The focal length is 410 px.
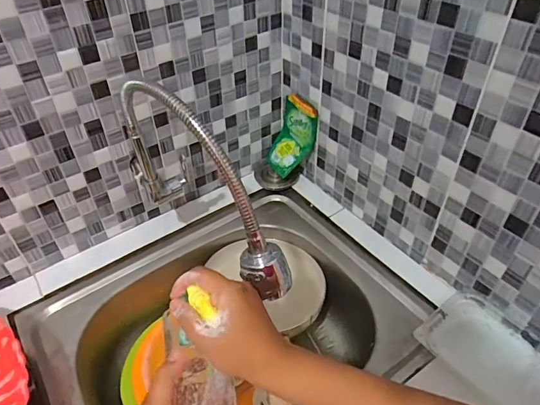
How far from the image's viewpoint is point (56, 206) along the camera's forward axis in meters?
0.597

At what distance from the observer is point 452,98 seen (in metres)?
0.476

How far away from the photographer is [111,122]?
1.894 ft

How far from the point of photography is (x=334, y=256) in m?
0.672

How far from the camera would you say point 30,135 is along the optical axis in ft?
1.701

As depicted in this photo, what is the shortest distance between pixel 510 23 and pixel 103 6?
448 mm

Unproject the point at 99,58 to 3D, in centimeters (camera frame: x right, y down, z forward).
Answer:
(-22.2, -18.7, 51.9)

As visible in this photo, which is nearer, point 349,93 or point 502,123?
point 502,123

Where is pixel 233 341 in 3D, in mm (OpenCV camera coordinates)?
(-32, 119, 351)

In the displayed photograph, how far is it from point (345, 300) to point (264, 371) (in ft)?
1.079

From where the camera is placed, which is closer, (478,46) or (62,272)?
(478,46)

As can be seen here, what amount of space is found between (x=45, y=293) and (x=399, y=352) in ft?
1.710

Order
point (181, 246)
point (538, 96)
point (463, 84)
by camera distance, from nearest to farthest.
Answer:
point (538, 96), point (463, 84), point (181, 246)

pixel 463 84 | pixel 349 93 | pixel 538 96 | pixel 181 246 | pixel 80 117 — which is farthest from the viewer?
pixel 181 246

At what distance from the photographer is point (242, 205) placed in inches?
15.48

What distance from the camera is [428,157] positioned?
54.1 centimetres

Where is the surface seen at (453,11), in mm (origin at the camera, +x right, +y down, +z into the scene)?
(191, -200, 433)

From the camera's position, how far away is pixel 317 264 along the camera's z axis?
2.265 feet

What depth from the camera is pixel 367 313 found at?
613 millimetres

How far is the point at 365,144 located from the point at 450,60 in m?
0.187

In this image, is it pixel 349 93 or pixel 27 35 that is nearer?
pixel 27 35

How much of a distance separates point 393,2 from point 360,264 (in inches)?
14.64

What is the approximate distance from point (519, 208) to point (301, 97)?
0.374 metres
